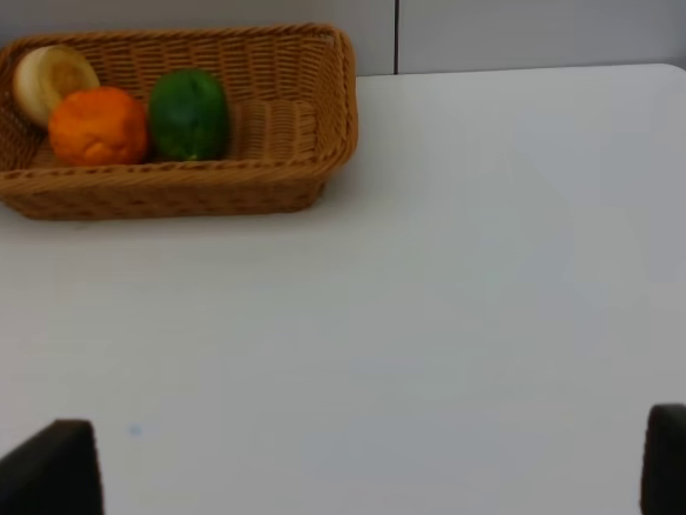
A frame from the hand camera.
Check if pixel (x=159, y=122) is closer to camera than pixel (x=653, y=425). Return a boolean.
false
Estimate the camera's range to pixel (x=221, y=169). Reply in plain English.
I'd say 0.487 m.
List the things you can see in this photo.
Woven basket, pale round item, orange item, green item, white table, dark gripper fingers
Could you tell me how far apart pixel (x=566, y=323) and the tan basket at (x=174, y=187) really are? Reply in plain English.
Roughly 0.285 m in a straight line.
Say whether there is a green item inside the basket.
Yes, there is.
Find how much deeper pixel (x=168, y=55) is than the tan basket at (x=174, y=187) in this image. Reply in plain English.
Pixel (x=168, y=55) is farther by 0.123 m.
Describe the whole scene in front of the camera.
A brown woven basket sits at the upper left of a white tabletop, holding a round pale item, an orange lumpy item and a dark green item. The rest of the table is mostly bare, with a grey surface behind it. Dark gripper fingers show at the lower left and right edges.
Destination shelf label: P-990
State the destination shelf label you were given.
The destination shelf label is P-990.
